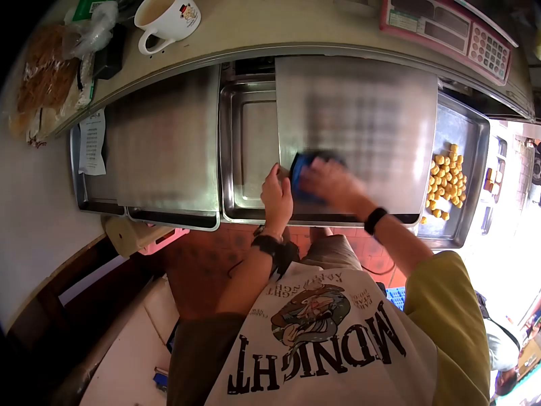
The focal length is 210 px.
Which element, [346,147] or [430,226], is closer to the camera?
[346,147]

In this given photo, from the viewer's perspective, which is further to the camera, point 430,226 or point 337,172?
point 430,226

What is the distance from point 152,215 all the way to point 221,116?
41.5cm

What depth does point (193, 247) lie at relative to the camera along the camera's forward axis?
1.41m

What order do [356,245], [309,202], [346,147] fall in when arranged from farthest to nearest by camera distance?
[356,245] → [309,202] → [346,147]

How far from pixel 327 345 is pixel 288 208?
30.2 cm

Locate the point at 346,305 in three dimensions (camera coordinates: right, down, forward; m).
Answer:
(0.100, 0.140, 0.243)

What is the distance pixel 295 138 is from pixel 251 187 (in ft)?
0.69

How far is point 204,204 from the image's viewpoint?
0.53 metres

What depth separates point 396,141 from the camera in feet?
1.36

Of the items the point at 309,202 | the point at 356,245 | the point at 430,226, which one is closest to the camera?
the point at 309,202

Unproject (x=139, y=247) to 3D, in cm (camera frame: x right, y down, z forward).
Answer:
(-67.3, 21.2, 88.2)

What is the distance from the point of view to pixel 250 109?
0.54 meters

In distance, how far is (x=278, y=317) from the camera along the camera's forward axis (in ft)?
0.93

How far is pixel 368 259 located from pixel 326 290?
1173 mm

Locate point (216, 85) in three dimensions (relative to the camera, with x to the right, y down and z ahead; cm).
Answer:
(-13.6, -27.5, 42.4)

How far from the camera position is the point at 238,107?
543mm

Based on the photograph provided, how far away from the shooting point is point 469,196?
581mm

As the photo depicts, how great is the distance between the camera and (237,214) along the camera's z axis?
0.62 m

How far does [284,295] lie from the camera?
1.131 feet

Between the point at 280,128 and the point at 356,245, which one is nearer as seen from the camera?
the point at 280,128

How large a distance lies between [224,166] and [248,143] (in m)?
0.09

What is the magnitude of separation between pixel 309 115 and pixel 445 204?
664mm
